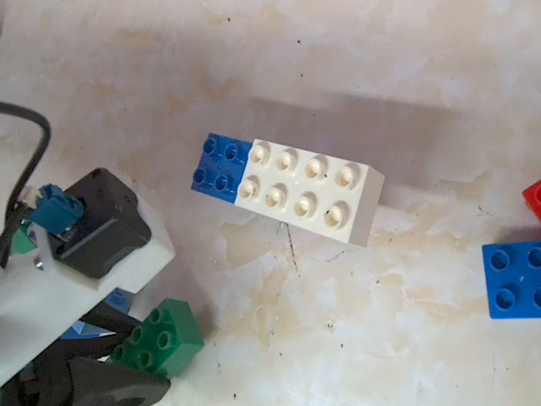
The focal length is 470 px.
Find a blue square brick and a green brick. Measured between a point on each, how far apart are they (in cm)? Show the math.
Blue square brick: at (517, 263), depth ≈ 22.1 cm
Green brick: at (165, 342), depth ≈ 28.6 cm
Offset in the image plane ≈ 19.9 cm
Depth offset = 28.6 - 22.1 = 6.5 cm
Straight-line distance = √(offset in the image plane² + depth offset²) = √(19.9² + 6.5²) = 20.9 cm
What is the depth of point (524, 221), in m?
0.24
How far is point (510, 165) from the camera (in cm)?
25.6
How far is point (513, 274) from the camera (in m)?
0.22
